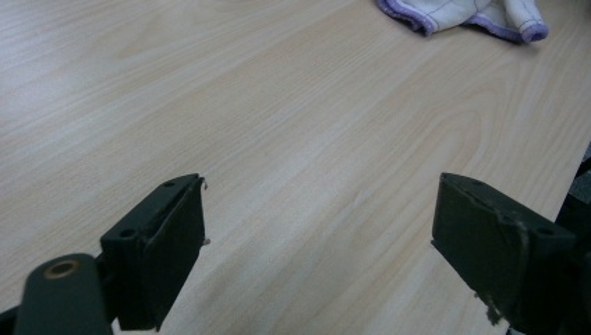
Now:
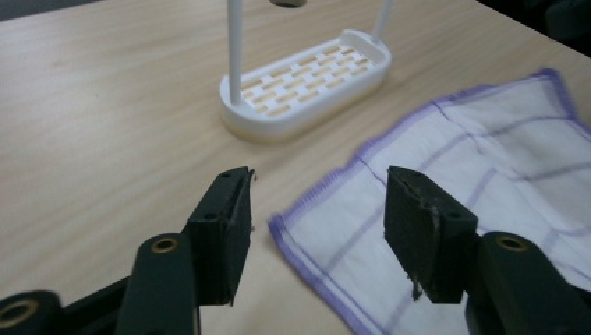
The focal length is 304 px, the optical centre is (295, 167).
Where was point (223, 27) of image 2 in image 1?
out of view
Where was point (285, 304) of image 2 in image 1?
[168, 28]
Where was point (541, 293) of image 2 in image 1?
on the gripper
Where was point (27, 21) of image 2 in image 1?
out of view
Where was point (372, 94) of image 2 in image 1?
out of view
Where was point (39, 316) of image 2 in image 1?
on the gripper
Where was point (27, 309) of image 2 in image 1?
on the gripper
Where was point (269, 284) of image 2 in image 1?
[157, 19]
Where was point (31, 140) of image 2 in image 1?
out of view
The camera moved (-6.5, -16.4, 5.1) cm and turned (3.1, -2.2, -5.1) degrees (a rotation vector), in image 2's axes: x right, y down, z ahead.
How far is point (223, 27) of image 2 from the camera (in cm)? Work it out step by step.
Same point in image 1: out of view, so can't triangulate
Estimated depth ≈ 31.2 cm
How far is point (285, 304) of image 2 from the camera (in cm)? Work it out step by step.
Same point in image 1: (168, 28)
Lens distortion: small
Without the rotation = (168, 28) rotated by (-3.1, 2.2, 5.1) degrees = (196, 39)
Disparity in y = 39 − 304 = -265 px
Pixels from centre = 39 − 167 = -128 px
Depth = (focal length × move down − pixels from centre × move ahead) / disparity = (304 × (-16.4) − (-128) × 5.1) / (-265) = (-4985.6 − (-652.8)) / (-265) = -4332.8 / (-265) = 16.4 cm
